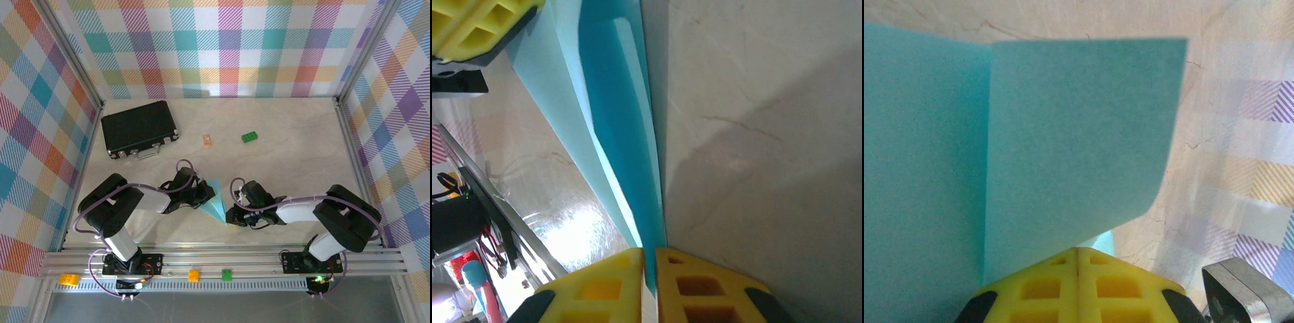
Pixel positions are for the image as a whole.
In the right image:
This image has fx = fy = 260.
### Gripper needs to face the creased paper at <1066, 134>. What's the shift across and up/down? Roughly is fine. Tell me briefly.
Just 0.00m to the left and 0.05m up.

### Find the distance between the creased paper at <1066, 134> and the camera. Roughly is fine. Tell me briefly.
Depth: 0.06m.

